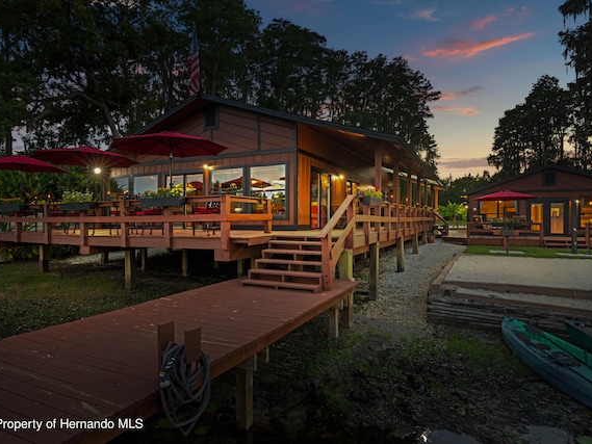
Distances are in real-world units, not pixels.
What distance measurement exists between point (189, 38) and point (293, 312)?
29617 millimetres

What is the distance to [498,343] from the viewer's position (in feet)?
20.6

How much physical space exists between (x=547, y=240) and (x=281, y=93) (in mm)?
27714

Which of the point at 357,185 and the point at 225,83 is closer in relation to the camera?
the point at 357,185

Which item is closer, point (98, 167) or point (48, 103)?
point (98, 167)

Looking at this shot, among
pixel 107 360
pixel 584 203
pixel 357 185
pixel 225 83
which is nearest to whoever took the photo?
pixel 107 360

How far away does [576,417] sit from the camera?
14.0 feet

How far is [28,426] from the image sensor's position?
7.41 feet

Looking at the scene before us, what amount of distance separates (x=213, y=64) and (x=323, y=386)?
2907cm

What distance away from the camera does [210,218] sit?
6.99 meters

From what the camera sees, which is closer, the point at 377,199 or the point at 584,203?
the point at 377,199

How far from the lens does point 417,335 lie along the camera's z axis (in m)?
6.72

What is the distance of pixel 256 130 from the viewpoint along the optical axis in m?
11.6

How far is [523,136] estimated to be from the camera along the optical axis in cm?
4444

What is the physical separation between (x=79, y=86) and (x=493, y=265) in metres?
27.9

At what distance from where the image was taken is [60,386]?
9.24 feet

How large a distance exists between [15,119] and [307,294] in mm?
22812

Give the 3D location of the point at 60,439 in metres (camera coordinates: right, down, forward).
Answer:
(-1.44, 1.33, 2.13)

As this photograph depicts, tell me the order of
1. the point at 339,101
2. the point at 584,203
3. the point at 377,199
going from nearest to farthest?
the point at 377,199, the point at 584,203, the point at 339,101

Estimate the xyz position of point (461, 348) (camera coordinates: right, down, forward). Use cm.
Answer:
(279, 214, 607)

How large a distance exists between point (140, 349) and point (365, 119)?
1346 inches

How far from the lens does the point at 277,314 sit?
188 inches

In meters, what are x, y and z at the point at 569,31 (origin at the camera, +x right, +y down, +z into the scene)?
(24.47, -17.05, 32.39)
